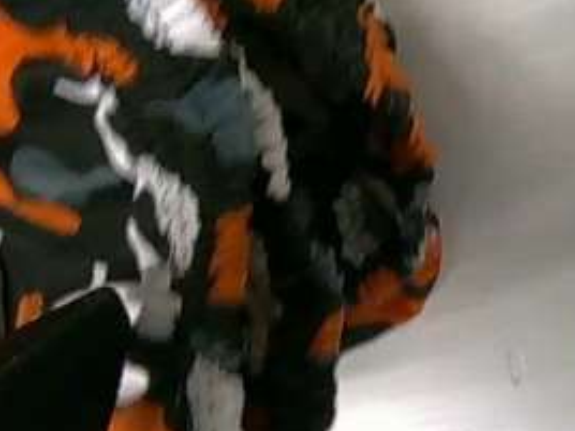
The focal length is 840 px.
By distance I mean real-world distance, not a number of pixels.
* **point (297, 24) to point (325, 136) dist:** 2.0 cm
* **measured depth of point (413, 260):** 15.8 cm
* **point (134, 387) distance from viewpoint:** 16.1 cm
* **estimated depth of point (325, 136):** 14.6 cm
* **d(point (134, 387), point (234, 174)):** 5.2 cm
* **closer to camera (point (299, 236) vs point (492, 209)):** Point (299, 236)
